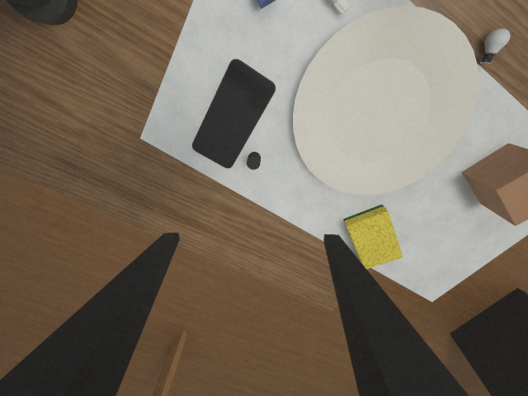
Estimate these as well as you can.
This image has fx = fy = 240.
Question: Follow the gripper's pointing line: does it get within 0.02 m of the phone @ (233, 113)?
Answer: no

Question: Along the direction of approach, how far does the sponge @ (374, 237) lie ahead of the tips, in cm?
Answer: 25 cm

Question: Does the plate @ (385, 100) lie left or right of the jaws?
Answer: right

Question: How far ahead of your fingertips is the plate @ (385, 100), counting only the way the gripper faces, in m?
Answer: 0.28 m

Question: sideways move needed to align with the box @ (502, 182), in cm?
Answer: 34 cm right

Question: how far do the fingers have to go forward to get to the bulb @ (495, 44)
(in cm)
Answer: 27 cm

